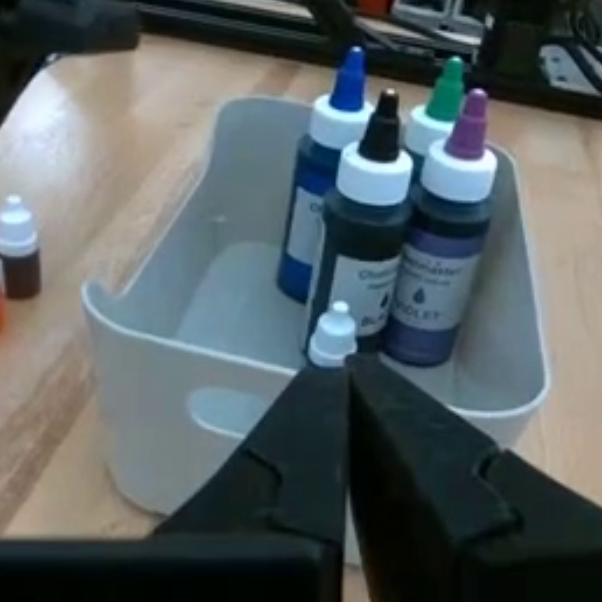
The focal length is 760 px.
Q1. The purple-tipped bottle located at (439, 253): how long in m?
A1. approximately 0.117 m

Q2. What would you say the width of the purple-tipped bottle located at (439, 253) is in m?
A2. approximately 0.030 m

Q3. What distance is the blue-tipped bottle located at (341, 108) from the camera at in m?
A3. approximately 0.316 m

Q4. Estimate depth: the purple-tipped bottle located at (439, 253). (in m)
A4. approximately 0.298 m

